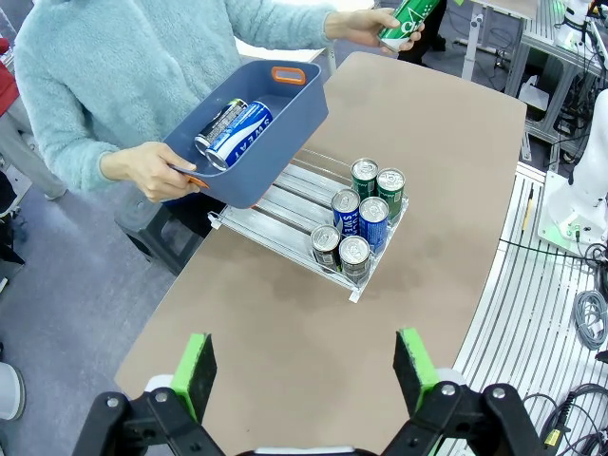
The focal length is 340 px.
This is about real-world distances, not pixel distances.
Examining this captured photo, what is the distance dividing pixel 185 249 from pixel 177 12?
1.399 m

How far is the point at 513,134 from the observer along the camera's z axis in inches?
30.94

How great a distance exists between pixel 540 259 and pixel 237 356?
30.61 inches

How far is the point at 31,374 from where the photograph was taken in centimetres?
152.9

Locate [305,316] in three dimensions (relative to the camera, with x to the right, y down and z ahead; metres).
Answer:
(0.001, 0.169, 0.653)

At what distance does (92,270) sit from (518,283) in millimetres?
2169

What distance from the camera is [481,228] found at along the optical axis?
26.76 inches

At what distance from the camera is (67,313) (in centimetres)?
171.5

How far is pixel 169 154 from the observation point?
19.69 inches

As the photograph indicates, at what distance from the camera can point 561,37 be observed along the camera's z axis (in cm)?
116.1

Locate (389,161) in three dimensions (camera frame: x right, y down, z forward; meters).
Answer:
(0.203, -0.167, 0.796)

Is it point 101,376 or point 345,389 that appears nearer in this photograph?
point 345,389

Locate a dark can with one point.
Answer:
(216,126)

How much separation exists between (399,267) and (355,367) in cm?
21.7

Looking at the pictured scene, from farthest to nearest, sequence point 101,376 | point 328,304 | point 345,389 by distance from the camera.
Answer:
1. point 101,376
2. point 328,304
3. point 345,389

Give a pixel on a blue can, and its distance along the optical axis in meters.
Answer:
[242, 126], 0.557 meters

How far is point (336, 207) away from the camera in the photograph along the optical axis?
59.4 centimetres

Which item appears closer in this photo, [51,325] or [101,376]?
[101,376]

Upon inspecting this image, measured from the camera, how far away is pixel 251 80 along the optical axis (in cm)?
64.9
